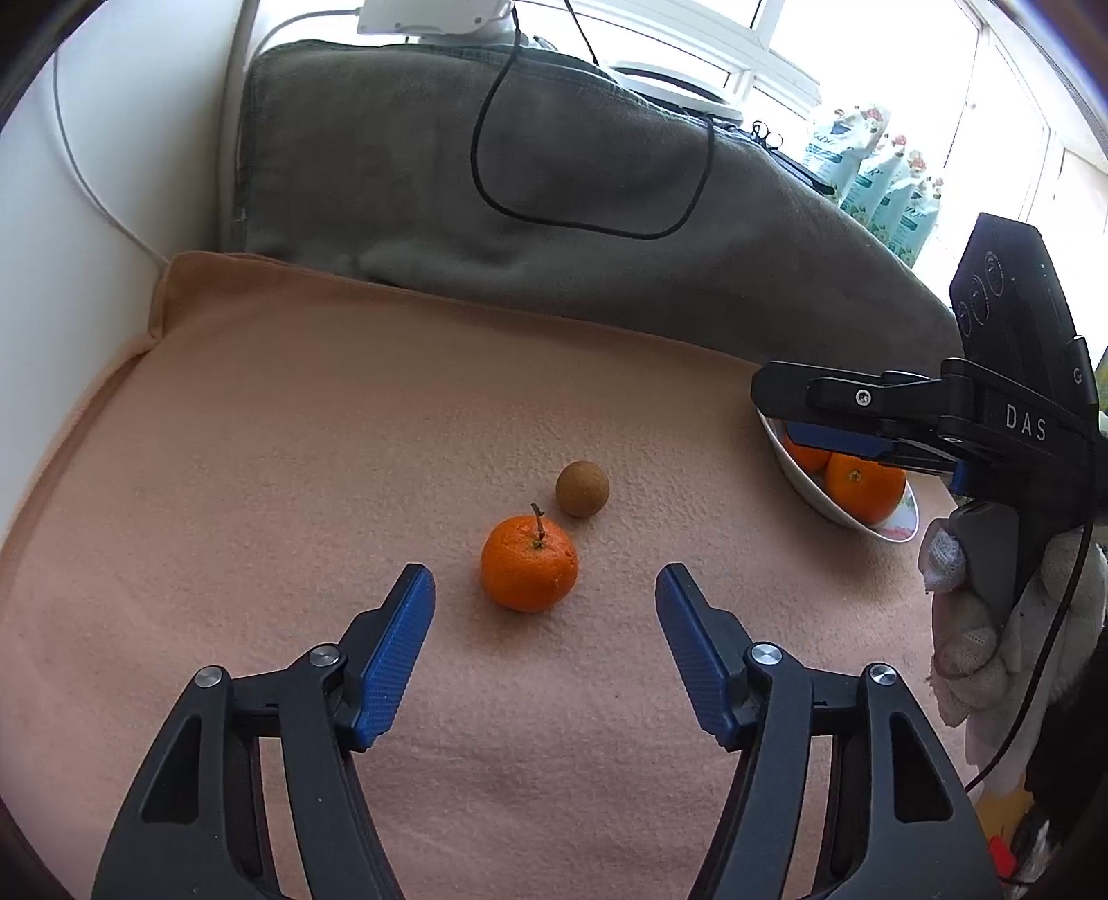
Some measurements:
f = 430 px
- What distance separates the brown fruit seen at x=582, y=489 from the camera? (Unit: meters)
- 0.189 m
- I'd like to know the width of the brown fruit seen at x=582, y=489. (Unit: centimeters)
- 2.5 cm
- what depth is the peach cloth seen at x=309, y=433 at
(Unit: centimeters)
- 18.5 cm
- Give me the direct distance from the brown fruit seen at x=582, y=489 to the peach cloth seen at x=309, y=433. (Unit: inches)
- 5.3 in
